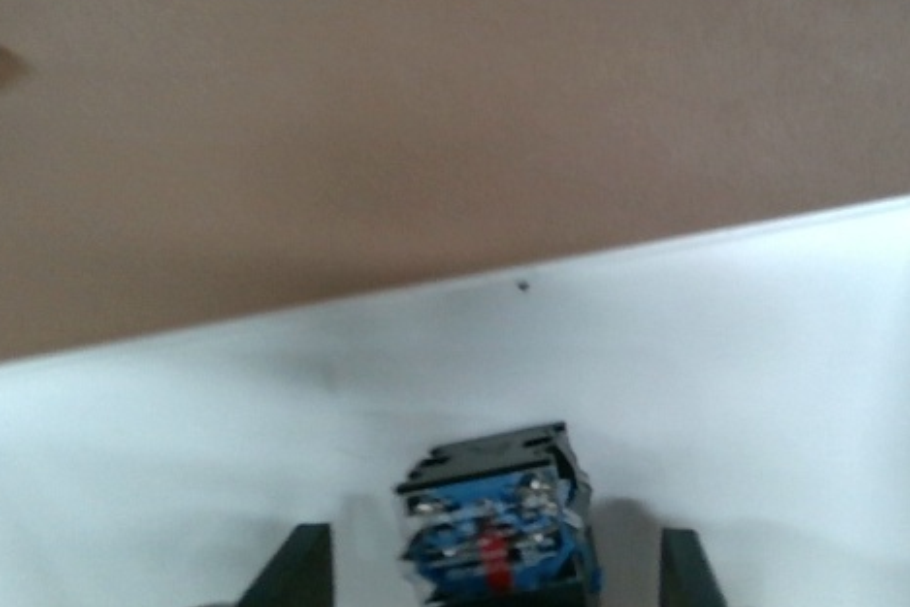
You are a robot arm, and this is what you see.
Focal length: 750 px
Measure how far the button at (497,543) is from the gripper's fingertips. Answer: 0.004 meters
